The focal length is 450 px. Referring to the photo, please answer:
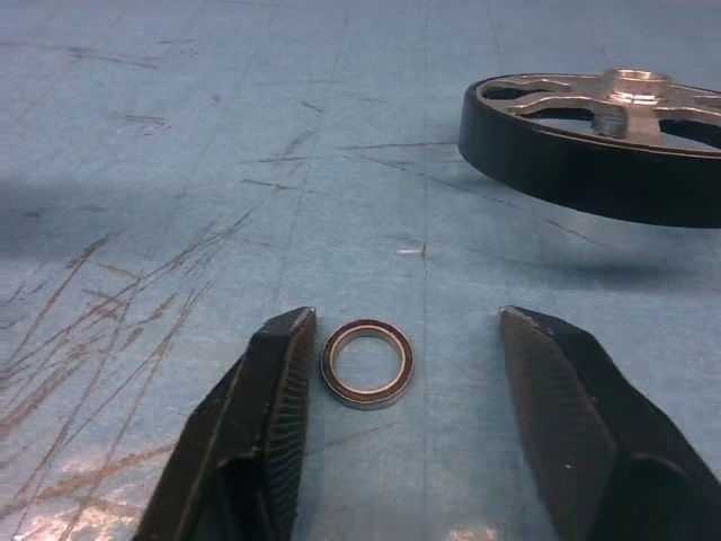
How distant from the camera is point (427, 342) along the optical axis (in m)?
0.110

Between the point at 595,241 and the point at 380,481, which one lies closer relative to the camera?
the point at 380,481

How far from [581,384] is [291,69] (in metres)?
0.171

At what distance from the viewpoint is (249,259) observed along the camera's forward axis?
12.5 centimetres

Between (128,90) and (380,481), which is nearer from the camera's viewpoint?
(380,481)

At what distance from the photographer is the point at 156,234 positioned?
13.0cm

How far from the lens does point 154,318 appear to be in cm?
11.3

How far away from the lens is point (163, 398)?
0.100 meters

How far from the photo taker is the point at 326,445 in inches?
3.72

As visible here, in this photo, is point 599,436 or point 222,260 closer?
point 599,436

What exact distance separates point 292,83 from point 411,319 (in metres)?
0.119

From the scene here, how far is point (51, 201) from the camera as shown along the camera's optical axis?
139mm

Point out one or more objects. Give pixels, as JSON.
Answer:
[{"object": "small dark ring", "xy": [368, 364]}]

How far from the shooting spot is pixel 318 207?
13.8 centimetres

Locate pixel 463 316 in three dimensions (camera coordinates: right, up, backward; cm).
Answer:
(2.7, -1.2, -11.4)

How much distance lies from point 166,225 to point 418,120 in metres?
0.097

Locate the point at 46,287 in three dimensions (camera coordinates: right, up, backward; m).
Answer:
(-0.083, -0.005, -0.118)
